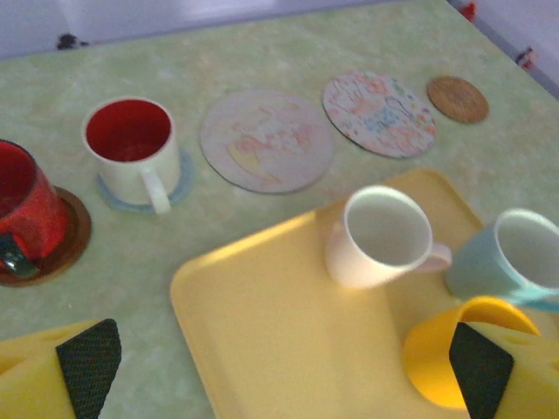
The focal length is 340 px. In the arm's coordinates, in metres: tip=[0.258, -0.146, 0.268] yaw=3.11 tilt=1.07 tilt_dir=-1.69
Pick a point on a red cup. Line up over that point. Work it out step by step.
Red cup: pixel (26, 205)
Going straight down, the gripper lands at: (237, 387)
Gap right in the picture: about -0.180 m
Gap up in the picture: about 0.114 m
Picture right, in the arm's axes = (cos(yaw), sin(yaw)) = (cos(3.11), sin(3.11)) = (-1.000, 0.032)
Picture up, in the arm's axes = (-sin(yaw), cos(yaw)) = (-0.032, -1.000)
Move = gap right * picture right + gap up * picture up = -0.180 * (-1.000, 0.032) + 0.114 * (-0.032, -1.000) = (0.176, -0.120) m
New position = tip + move = (0.258, -0.146) + (0.176, -0.120) = (0.434, -0.266) m
Length of the move = sqrt(0.176^2 + (-0.120)^2) = 0.213 m
Already lined up (within 0.02 m)? 0.213 >= 0.02, so no
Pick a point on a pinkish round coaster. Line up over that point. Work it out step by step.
Pinkish round coaster: pixel (266, 140)
Going straight down, the gripper lands at: (237, 387)
Gap right in the picture: about 0.015 m
Gap up in the picture: about 0.296 m
Picture right, in the arm's axes = (cos(yaw), sin(yaw)) = (cos(3.11), sin(3.11)) = (-1.000, 0.032)
Picture up, in the arm's axes = (-sin(yaw), cos(yaw)) = (-0.032, -1.000)
Move = gap right * picture right + gap up * picture up = 0.015 * (-1.000, 0.032) + 0.296 * (-0.032, -1.000) = (-0.024, -0.296) m
New position = tip + move = (0.258, -0.146) + (-0.024, -0.296) = (0.234, -0.442) m
Length of the move = sqrt((-0.024)^2 + (-0.296)^2) = 0.297 m
Already lined up (within 0.02 m)? 0.297 >= 0.02, so no
